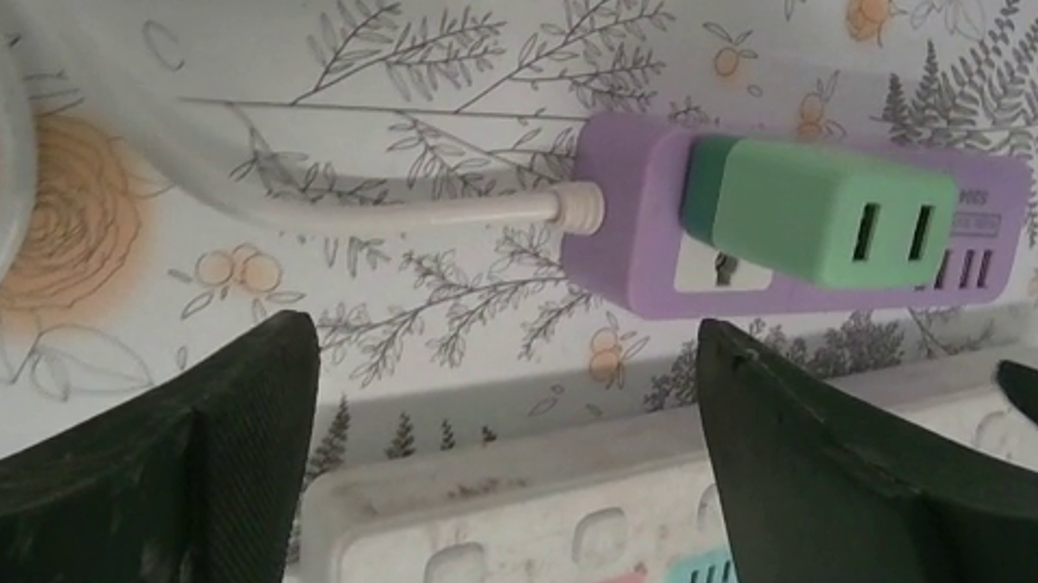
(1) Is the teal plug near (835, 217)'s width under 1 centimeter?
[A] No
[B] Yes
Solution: [A] No
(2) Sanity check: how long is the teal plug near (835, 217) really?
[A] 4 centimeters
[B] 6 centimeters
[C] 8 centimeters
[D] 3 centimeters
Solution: [B] 6 centimeters
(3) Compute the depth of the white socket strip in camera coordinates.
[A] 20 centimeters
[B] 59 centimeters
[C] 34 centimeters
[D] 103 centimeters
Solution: [A] 20 centimeters
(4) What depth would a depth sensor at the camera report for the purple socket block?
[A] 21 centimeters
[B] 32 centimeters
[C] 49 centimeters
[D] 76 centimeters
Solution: [A] 21 centimeters
